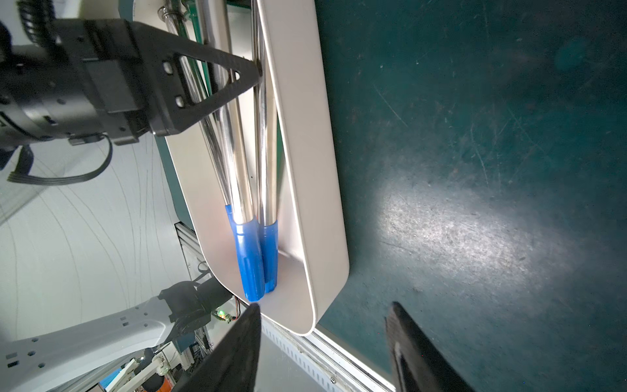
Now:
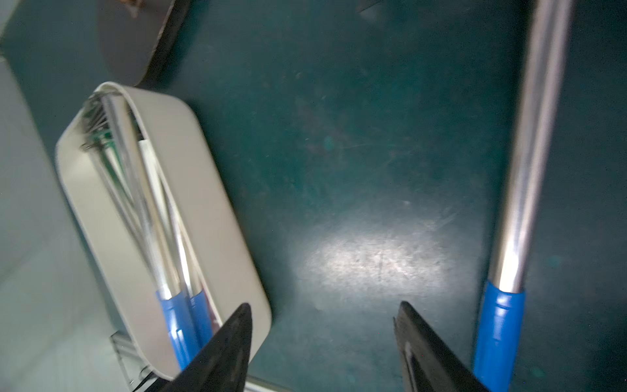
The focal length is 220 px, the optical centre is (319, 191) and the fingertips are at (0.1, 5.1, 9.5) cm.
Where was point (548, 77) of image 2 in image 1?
out of view
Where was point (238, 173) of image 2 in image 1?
[355, 85]
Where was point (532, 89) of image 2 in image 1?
out of view
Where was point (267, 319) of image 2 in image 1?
[344, 275]
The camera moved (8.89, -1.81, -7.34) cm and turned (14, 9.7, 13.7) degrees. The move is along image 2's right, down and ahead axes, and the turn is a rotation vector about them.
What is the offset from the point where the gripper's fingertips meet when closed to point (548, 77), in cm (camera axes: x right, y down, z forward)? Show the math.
Match in image 1: out of view, so can't triangulate
Depth ≈ 13.9 cm
Right of the camera ≈ 14.5 cm
Down from the camera ≈ -6.7 cm
From the fingertips = (right, down, depth) − fingertips = (14.5, -6.7, 13.9) − (0.1, 5.1, 9.5) = (14.4, -11.8, 4.4) cm
Between the fingers? no
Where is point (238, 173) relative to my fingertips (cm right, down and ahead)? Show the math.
Match in image 1: (355, 85)
Lens distortion: small
With the camera's turn undone = (355, 85) rotated by (-14, -9.7, -13.7) degrees = (298, 145)
Disparity in x = 298 − 238 = 60 px
Pixels from centre = 298 − 319 = -21 px
Depth = (focal length × move right − pixels from centre × move ahead) ÷ disparity = (220 × 8.89 − (-21) × (-7.34)) ÷ 60 = (1955.8 − 154.14) ÷ 60 = 1801.66 ÷ 60 = 30.0 cm
Right of the camera ≈ -11.0 cm
Down from the camera ≈ -2.3 cm
From the fingertips = (right, down, depth) − fingertips = (-11.0, -2.3, 30.0) − (0.1, 5.1, 9.5) = (-11.1, -7.4, 20.5) cm
Between the fingers? no
